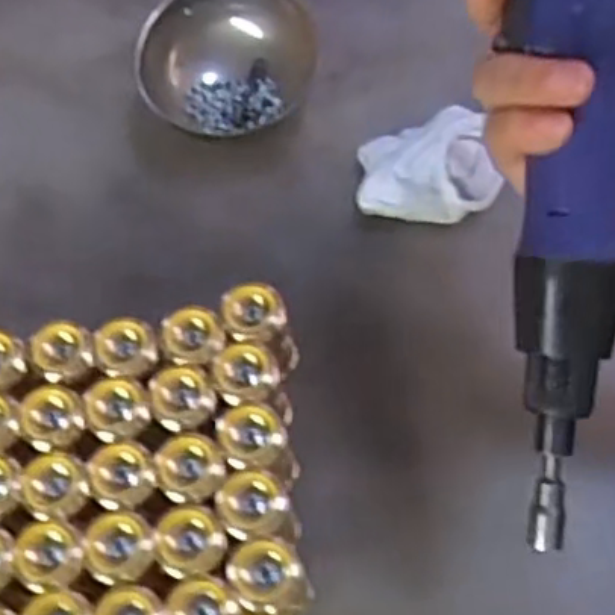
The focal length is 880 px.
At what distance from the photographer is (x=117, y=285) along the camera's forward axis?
522 millimetres

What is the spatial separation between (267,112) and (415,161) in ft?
0.36

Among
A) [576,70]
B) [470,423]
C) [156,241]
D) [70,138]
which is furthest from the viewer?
[70,138]

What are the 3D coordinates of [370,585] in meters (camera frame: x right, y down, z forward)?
(0.030, 0.133, 0.420)

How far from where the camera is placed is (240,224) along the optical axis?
519 millimetres

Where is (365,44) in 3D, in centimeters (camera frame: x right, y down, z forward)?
(3.8, -17.0, 57.9)

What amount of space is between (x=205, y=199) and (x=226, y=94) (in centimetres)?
8.0

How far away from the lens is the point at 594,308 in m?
0.30

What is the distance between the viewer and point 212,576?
14.97 inches

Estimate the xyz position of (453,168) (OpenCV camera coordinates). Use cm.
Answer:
(8.1, -7.6, 49.2)

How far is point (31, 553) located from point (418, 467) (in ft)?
0.63

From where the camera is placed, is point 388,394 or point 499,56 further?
point 388,394

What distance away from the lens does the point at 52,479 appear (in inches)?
16.17

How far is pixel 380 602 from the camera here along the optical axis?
0.42 meters

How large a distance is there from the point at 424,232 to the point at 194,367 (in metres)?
0.16

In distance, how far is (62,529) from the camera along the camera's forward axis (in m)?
0.40

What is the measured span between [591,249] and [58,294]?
33.4cm

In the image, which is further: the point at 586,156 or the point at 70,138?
the point at 70,138

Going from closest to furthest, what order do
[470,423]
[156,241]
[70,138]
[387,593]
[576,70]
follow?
[576,70] → [387,593] → [470,423] → [156,241] → [70,138]

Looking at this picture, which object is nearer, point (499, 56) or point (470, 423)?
point (499, 56)

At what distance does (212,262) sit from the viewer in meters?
0.51

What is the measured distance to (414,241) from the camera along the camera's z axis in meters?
0.51

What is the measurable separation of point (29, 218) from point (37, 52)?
0.398 feet
